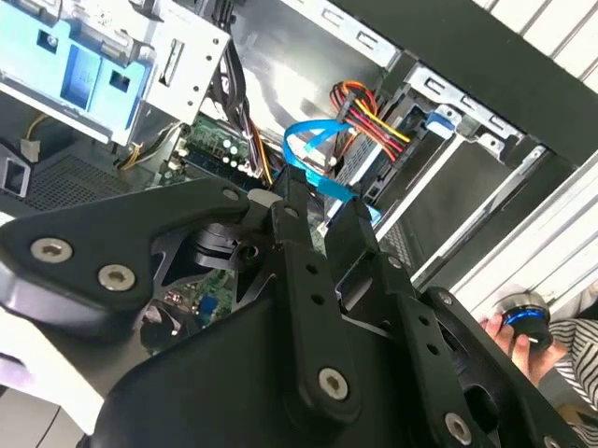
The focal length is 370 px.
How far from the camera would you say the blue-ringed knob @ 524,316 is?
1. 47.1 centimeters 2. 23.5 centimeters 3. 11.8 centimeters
1

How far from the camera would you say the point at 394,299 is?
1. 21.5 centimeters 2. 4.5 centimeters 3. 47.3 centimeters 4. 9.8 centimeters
4

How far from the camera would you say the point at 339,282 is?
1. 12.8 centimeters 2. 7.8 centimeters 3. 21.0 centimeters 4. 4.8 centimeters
1

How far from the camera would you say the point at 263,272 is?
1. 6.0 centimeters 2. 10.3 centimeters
2

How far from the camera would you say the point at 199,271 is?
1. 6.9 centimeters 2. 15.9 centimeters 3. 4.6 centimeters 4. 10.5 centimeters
4

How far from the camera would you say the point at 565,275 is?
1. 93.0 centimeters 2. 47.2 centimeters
2

